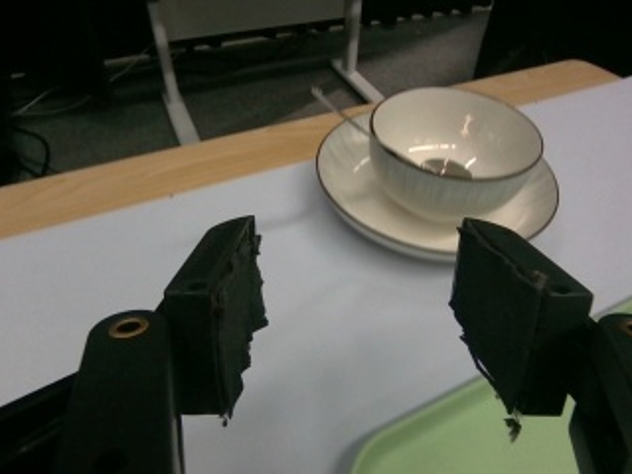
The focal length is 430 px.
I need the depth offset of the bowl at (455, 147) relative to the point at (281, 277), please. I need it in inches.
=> ~1.9in
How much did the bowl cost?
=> I can't tell the bowl's price from the photo.
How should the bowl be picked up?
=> Gently, keeping it level
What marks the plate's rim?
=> A thin dark line runs around the plate's rim.
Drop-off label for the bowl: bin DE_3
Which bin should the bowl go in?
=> The bowl should go in bin DE_3.
